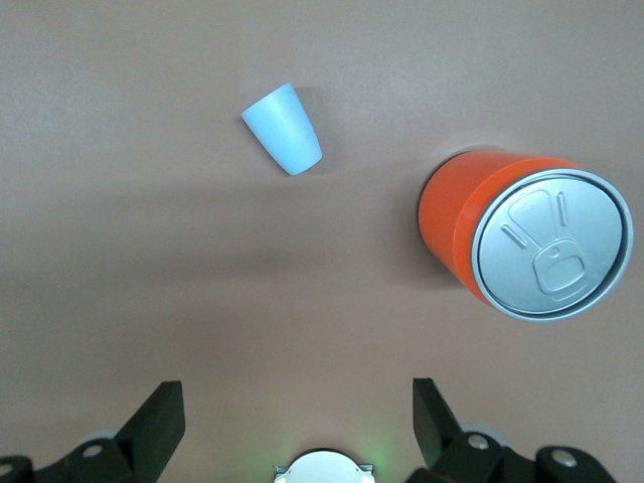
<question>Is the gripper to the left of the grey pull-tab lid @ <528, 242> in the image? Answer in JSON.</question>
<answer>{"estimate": true}</answer>
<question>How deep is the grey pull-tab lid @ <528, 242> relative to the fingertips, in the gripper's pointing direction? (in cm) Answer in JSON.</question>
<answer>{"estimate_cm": 23.5}</answer>
